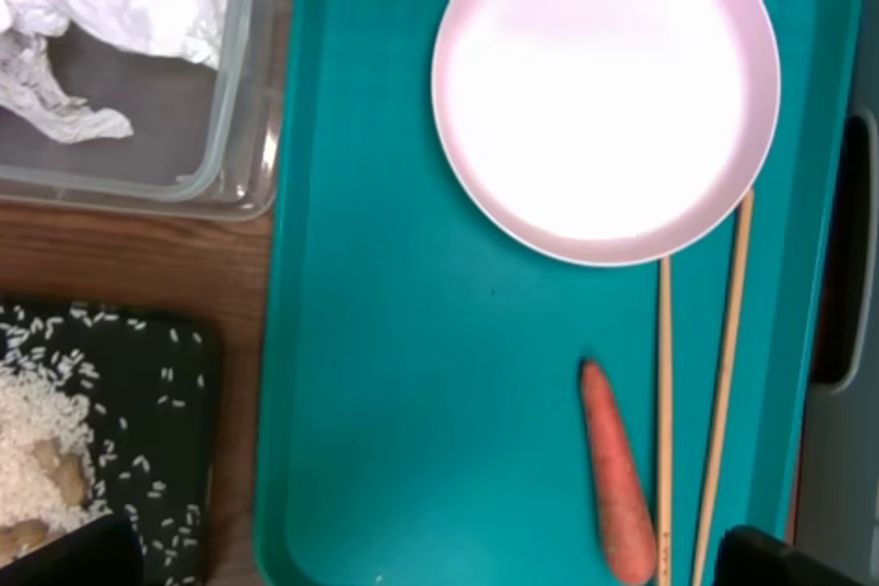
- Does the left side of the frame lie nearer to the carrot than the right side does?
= no
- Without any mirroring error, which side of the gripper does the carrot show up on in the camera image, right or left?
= right
